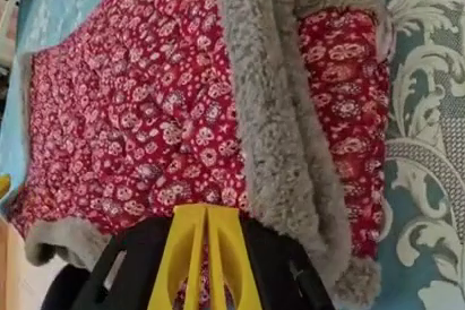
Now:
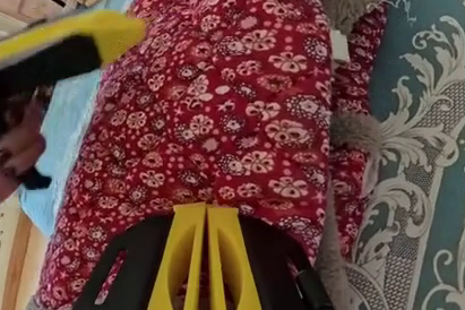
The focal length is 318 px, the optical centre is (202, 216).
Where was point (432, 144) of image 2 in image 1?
[451, 8]
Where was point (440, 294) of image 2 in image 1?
out of view
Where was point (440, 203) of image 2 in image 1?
out of view
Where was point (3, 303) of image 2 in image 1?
out of view
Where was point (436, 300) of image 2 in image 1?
out of view
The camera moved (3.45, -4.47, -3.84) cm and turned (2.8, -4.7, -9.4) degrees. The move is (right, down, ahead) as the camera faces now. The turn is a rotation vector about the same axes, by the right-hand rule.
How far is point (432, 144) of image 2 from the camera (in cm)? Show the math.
In image 1: (451, 8)
Lens distortion: too large to triangulate
Depth by eye ≈ 15.5 cm
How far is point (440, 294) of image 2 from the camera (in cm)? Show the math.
In image 1: out of view, so can't triangulate
Depth by eye ≈ 13.6 cm
